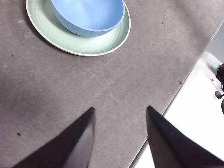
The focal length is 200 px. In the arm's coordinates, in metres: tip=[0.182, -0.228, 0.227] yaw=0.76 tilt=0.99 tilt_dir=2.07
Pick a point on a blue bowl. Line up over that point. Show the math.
Blue bowl: at (85, 1)
Going straight down, the gripper lands at: (71, 160)
Gap right in the image ≈ -0.014 m, ignoring height (the point only appears right of the landing spot because of the viewpoint)
Gap up in the image ≈ 0.302 m
Image right, in the arm's axes = (cos(yaw), sin(yaw)) = (cos(0.76), sin(0.76)) = (0.725, 0.689)
Image up, in the arm's axes = (-sin(yaw), cos(yaw)) = (-0.689, 0.725)
Move = gap right · image right + gap up · image up = -0.014 · (0.725, 0.689) + 0.302 · (-0.689, 0.725) = (-0.218, 0.209) m
Goal = tip + move = (0.182, -0.228) + (-0.218, 0.209) = (-0.036, -0.019) m
Length of the move = √((-0.218)² + 0.209²) = 0.302 m
Already lined up (within 0.02 m)? 0.302 ≥ 0.02, so no
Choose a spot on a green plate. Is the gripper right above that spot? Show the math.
Green plate: at (44, 25)
Going straight down, the gripper lands at: (71, 160)
Gap right in the image ≈ -0.080 m
Gap up in the image ≈ 0.211 m
Image right, in the arm's axes = (cos(yaw), sin(yaw)) = (cos(0.76), sin(0.76)) = (0.725, 0.689)
Image up, in the arm's axes = (-sin(yaw), cos(yaw)) = (-0.689, 0.725)
Move = gap right · image right + gap up · image up = -0.080 · (0.725, 0.689) + 0.211 · (-0.689, 0.725) = (-0.203, 0.098) m
Goal = tip + move = (0.182, -0.228) + (-0.203, 0.098) = (-0.021, -0.130) m
Length of the move = √((-0.203)² + 0.098²) = 0.225 m
Lined up (within 0.02 m)? 0.225 ≥ 0.02, so no
